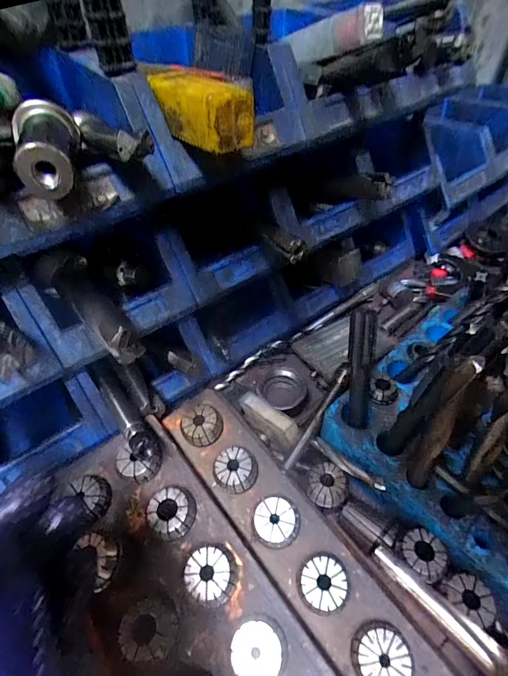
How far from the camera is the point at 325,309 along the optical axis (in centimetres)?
42.8

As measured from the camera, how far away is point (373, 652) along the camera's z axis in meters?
0.21

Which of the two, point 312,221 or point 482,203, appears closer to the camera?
point 312,221

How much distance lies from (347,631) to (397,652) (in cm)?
2.9

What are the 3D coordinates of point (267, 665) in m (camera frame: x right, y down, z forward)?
(0.007, 0.169, 0.195)

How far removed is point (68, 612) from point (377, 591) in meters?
0.18

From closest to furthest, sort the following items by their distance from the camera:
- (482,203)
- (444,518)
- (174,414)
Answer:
(444,518) < (174,414) < (482,203)

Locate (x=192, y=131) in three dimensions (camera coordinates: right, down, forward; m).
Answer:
(-0.033, -0.112, 0.205)

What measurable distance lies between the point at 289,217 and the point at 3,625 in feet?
1.02

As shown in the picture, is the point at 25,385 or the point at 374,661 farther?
the point at 25,385

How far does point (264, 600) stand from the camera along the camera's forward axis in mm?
221

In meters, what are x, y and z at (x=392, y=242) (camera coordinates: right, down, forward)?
(0.176, -0.122, 0.481)

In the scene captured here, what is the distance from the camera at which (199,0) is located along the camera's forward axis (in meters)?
0.28

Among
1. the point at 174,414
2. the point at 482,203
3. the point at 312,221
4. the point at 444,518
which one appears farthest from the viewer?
the point at 482,203

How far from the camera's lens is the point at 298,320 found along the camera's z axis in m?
0.41

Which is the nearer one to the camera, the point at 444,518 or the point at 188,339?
the point at 444,518

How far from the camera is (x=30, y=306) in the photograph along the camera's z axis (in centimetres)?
24.7

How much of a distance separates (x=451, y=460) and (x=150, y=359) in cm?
25.6

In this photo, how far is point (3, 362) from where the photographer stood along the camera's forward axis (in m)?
0.21

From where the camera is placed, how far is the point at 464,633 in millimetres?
210

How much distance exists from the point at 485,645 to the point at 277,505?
0.13 m

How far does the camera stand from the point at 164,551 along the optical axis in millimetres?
240

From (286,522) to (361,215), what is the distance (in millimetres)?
280
